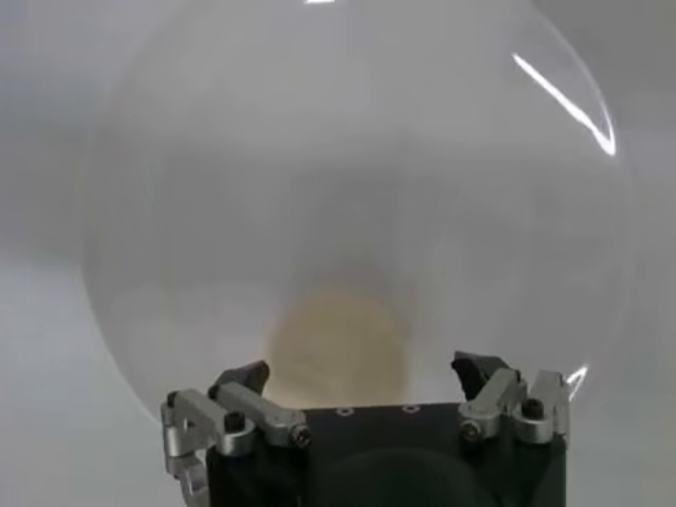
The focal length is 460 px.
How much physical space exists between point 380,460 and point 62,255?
21.4 cm

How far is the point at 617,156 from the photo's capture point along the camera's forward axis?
285mm

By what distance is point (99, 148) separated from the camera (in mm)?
256

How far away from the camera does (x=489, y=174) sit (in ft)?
0.91

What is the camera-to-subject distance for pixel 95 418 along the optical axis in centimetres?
25.1

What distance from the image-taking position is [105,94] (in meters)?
0.26

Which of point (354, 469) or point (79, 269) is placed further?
point (79, 269)

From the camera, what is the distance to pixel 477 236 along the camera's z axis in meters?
0.28

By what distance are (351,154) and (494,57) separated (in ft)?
0.35

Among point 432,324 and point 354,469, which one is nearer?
point 354,469

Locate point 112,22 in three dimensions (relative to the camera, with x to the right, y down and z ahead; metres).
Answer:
(-0.132, -0.134, 0.264)

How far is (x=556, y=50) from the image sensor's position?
0.28 metres

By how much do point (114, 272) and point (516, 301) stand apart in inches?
9.34

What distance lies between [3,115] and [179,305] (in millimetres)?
145

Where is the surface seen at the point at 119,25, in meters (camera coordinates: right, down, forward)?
(-0.128, -0.133, 0.265)

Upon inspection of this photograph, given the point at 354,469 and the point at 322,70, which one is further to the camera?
the point at 322,70

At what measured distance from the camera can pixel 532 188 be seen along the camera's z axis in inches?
11.01

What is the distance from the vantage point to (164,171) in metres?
0.26

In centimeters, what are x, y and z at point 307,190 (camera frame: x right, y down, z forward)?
(-1.8, -3.7, 26.8)

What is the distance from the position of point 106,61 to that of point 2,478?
0.24 meters

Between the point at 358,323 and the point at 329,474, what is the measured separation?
0.14 m
